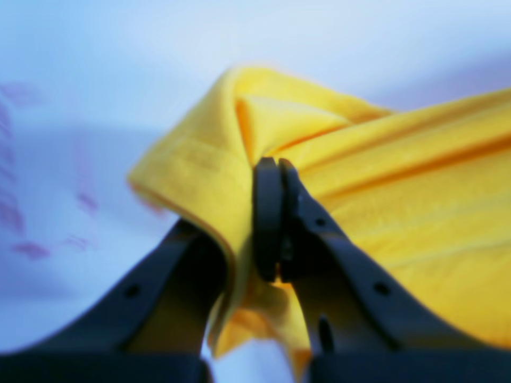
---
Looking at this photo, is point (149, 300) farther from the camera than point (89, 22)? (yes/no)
No.

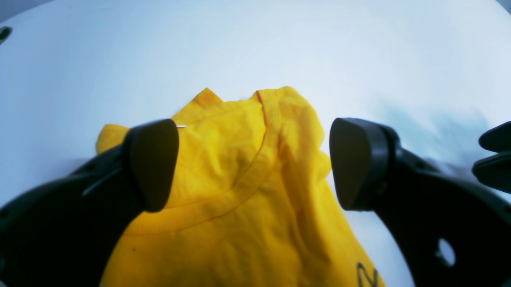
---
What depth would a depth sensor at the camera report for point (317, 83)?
~30 cm.

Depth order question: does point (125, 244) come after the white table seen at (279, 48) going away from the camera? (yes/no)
No.

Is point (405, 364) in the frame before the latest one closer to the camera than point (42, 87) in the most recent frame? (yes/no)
Yes.

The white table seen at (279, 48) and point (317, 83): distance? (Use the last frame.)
~9 cm.

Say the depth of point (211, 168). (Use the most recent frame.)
~23 cm.

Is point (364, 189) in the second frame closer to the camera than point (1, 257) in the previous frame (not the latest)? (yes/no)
Yes.

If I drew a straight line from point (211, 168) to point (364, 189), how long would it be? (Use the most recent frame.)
~18 cm.

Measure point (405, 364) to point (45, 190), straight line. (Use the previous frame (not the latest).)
~35 cm.

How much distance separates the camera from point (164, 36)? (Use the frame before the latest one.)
~31 cm.

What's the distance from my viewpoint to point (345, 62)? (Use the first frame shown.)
~30 cm.

